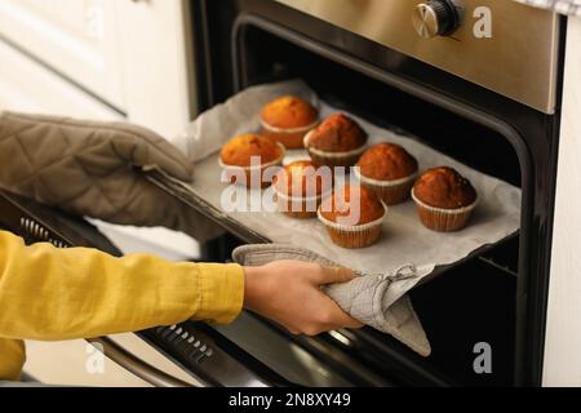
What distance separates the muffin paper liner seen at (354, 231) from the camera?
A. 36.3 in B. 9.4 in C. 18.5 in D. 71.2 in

D. 71.2 in

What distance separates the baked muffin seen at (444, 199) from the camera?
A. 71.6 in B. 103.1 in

A. 71.6 in

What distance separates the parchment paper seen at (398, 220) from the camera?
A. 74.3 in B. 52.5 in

A. 74.3 in

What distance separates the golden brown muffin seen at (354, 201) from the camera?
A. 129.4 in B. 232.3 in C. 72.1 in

C. 72.1 in

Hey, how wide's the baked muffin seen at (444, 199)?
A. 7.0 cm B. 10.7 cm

A. 7.0 cm

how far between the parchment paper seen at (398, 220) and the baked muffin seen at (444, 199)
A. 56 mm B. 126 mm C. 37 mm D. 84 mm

D. 84 mm

